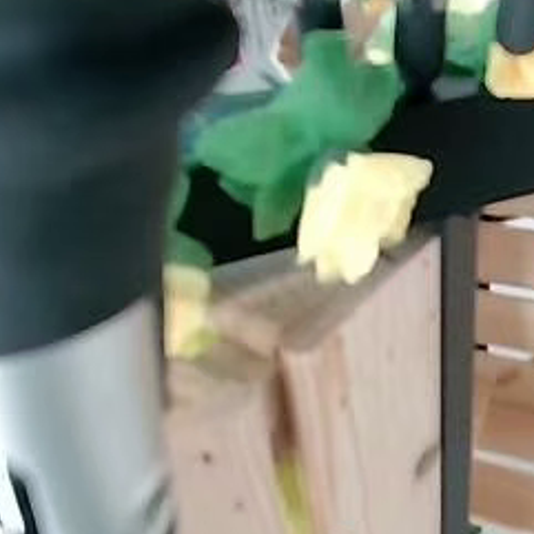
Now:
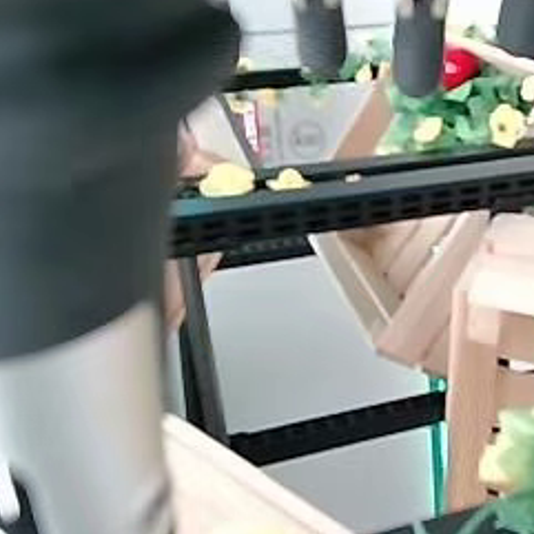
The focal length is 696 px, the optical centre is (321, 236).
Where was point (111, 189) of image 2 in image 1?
on the gripper
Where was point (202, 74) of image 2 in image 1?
on the gripper
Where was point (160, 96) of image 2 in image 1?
on the gripper
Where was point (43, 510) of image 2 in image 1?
on the gripper
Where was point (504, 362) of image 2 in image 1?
hidden
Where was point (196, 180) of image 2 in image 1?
out of view
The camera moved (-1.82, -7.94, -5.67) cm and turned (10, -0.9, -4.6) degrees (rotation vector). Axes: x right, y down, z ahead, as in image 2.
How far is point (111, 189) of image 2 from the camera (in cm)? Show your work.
Match in image 1: it moves with the camera, so can't triangulate
Depth ≈ 6.4 cm
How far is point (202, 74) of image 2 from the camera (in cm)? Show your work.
Match in image 1: it moves with the camera, so can't triangulate
Depth ≈ 6.4 cm
